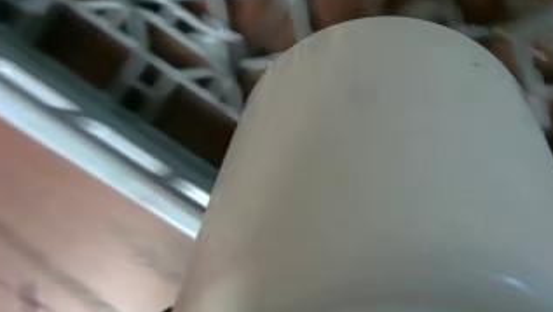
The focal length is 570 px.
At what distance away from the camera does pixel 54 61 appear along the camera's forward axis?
0.281 m

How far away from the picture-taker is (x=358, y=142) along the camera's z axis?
76 mm

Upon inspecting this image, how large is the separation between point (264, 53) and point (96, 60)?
0.254 ft

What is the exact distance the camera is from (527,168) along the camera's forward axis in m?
0.077

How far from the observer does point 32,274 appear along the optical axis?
288mm

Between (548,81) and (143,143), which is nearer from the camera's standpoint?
(143,143)

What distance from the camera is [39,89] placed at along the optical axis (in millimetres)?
204

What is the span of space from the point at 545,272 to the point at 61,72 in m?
0.259

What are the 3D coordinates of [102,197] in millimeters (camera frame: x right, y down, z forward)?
(-80, 19, 287)

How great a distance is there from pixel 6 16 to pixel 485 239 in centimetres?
26.7

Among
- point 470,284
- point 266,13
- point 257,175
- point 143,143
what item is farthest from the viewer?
point 266,13

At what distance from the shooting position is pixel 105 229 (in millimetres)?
287

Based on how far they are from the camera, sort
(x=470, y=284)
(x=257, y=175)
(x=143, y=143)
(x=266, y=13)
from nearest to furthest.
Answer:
(x=470, y=284) → (x=257, y=175) → (x=143, y=143) → (x=266, y=13)

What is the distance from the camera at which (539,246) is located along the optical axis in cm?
6.3

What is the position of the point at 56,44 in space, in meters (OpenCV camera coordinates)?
(-0.099, -0.052, 0.282)

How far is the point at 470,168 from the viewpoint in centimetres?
7.1

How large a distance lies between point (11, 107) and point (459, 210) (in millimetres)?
163

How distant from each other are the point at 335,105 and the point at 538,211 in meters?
0.033

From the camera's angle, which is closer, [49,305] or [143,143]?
[143,143]

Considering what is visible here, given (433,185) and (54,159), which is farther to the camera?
(54,159)

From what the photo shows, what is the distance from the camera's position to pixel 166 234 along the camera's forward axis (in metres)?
0.287

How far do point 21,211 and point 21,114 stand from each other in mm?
110

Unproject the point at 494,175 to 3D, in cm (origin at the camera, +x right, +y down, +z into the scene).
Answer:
(2.9, 0.3, 7.1)
